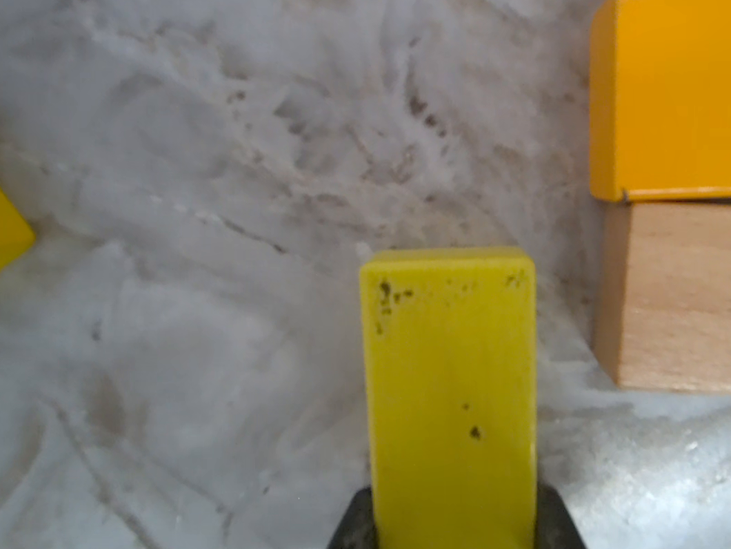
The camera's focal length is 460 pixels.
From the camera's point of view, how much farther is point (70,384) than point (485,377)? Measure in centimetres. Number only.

3.4

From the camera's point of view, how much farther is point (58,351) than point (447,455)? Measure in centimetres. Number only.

2.9

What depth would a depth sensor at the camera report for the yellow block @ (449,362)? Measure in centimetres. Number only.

7.4

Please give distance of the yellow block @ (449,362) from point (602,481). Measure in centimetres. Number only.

4.6

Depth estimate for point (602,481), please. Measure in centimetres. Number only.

8.9

